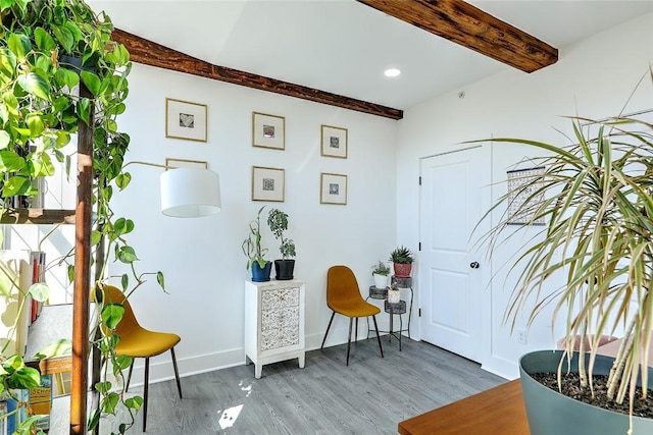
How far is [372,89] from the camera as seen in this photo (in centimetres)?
350

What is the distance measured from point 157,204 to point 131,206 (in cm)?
19

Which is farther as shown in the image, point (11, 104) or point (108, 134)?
point (108, 134)

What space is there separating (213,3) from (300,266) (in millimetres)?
2339

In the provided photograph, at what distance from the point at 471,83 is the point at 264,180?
7.32 feet

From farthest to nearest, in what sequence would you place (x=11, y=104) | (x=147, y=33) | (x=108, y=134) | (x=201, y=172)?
(x=147, y=33) → (x=201, y=172) → (x=108, y=134) → (x=11, y=104)

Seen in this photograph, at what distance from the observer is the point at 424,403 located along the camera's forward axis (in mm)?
2523

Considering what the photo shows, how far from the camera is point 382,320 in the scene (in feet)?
13.2

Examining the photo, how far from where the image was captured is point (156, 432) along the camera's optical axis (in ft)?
7.04

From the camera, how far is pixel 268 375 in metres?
2.95

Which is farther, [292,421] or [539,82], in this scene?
[539,82]

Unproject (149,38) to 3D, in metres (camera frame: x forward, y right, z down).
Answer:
(2.63, -1.37, -1.39)

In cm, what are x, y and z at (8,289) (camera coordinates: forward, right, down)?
(63, -59, 13)

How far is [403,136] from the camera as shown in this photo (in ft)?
13.5

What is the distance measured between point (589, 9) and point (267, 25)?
6.87 feet

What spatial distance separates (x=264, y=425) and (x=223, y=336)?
106cm

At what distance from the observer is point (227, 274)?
10.2ft

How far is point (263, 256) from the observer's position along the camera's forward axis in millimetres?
3264

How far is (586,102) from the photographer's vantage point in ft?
8.18

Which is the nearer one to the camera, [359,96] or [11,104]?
[11,104]

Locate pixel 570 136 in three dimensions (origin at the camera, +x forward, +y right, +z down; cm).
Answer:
(255, 183, -61)

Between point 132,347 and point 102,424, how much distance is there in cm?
113

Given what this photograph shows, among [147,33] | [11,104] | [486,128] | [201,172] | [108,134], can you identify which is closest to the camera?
[11,104]
